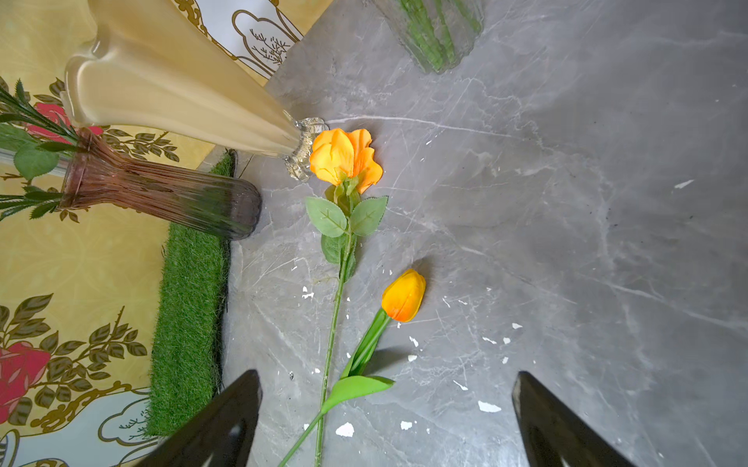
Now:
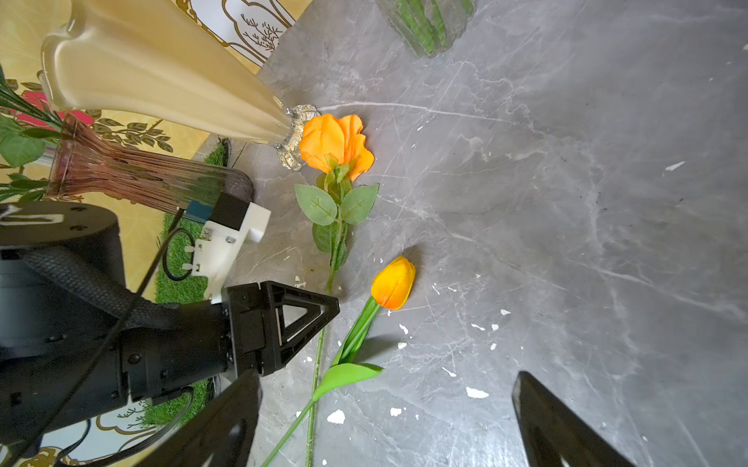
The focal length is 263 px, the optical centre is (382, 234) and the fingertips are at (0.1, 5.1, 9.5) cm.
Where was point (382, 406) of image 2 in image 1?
[392, 420]
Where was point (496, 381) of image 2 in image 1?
[508, 396]
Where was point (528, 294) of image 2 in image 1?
[540, 308]
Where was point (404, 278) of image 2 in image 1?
[415, 291]
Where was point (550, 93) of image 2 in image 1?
[558, 111]
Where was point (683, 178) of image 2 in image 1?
[692, 196]
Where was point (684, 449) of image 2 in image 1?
[701, 465]
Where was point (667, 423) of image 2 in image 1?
[683, 439]
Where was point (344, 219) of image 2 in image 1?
[353, 231]
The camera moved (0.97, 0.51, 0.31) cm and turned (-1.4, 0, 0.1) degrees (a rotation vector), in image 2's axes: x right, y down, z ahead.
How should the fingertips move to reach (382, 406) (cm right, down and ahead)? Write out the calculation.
Same point in image 1: (392, 420)
Lens distortion: small
Corrected for the turn = (392, 420) rotated by (1.4, 0, -0.1) degrees = (392, 411)
Shift in x = 392 - 382 = 10 px
Pixels from centre = 392 - 382 = 10 px
Depth = (focal length * move right - pixels from centre * move ahead) / shift = (263 * 0.97 - 10 * 0.31) / 10 = (255.11 - 3.1) / 10 = 252.01 / 10 = 25.2 cm
Right of the camera: about 0.0 cm
Down from the camera: about 15.5 cm
From the fingertips = (right, down, depth) - fingertips = (0.0, 15.5, 25.2) - (0.1, 5.1, 9.5) = (-0.1, 10.4, 15.7) cm
Between the fingers? no
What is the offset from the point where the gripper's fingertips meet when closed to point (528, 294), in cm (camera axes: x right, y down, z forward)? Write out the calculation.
Same point in image 1: (540, 308)
Lens distortion: small
Corrected for the turn = (540, 308) rotated by (1.4, 0, -0.1) degrees = (539, 301)
Shift in x = 539 - 528 = 11 px
Pixels from centre = 539 - 382 = 157 px
Depth = (focal length * move right - pixels from centre * move ahead) / shift = (263 * 0.97 - 157 * 0.31) / 11 = (255.11 - 48.67) / 11 = 206.44 / 11 = 18.8 cm
Right of the camera: about 10.5 cm
Down from the camera: about 4.0 cm
From the fingertips = (right, down, depth) - fingertips = (10.5, 4.0, 18.8) - (0.1, 5.1, 9.5) = (10.4, -1.1, 9.3) cm
Between the fingers? no
